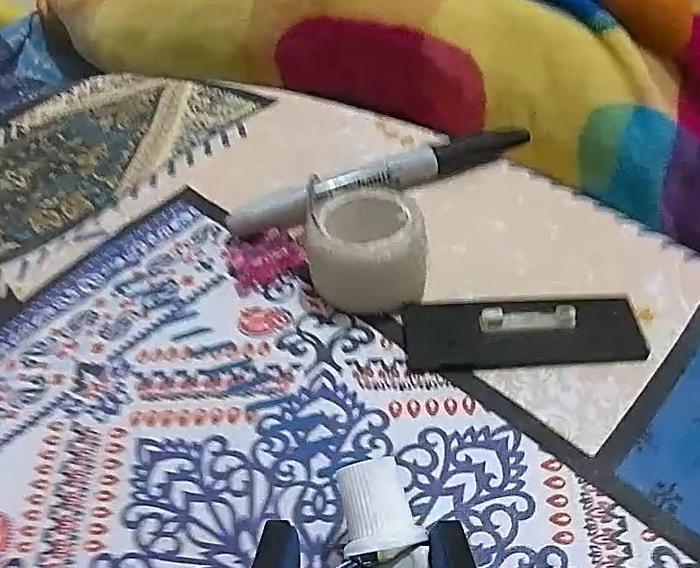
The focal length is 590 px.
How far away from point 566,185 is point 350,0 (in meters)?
0.165

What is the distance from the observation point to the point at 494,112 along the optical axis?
0.290m

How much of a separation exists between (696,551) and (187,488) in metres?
0.135

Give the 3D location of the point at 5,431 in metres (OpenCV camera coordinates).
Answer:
(-0.112, 0.043, 0.164)

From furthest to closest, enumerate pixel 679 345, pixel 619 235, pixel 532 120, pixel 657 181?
pixel 532 120 → pixel 657 181 → pixel 619 235 → pixel 679 345

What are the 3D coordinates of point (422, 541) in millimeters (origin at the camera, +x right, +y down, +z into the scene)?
(15, 51, 109)

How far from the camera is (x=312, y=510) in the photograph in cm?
13.9

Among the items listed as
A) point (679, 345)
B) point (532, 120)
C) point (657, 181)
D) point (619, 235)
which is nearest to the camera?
point (679, 345)

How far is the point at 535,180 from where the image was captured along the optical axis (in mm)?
230

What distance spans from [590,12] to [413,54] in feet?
0.343

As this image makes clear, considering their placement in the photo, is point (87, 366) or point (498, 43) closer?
point (87, 366)

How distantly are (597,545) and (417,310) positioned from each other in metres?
0.087

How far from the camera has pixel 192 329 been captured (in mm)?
188

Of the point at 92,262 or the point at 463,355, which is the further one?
the point at 92,262

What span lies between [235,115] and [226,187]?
0.228ft

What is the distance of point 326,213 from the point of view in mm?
185

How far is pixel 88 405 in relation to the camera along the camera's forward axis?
6.67 inches

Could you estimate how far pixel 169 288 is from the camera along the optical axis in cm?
20.4

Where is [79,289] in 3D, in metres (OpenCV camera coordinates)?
(-0.102, -0.001, 0.209)

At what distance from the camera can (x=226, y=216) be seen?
23.0cm

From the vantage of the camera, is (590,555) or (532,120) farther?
(532,120)

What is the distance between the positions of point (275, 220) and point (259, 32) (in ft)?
0.639

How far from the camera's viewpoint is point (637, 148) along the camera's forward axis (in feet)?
0.828
